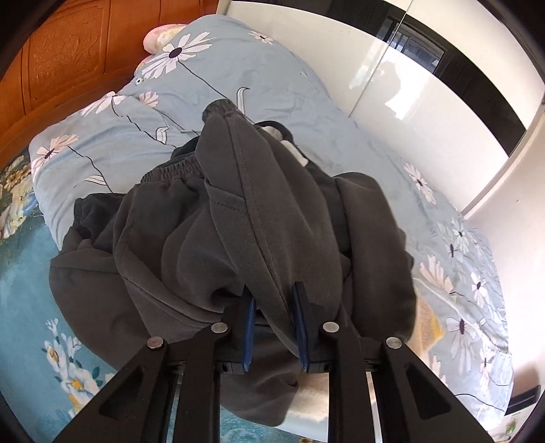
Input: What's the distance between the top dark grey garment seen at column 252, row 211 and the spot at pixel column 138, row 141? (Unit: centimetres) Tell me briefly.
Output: Just about 45.4cm.
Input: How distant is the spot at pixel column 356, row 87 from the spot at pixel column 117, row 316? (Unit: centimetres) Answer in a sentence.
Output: It comes to 138.6cm.
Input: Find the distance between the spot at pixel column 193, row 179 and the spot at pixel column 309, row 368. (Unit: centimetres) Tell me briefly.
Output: 21.2cm
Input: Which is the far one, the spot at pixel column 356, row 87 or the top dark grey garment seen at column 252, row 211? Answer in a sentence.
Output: The spot at pixel column 356, row 87, it's more distant.
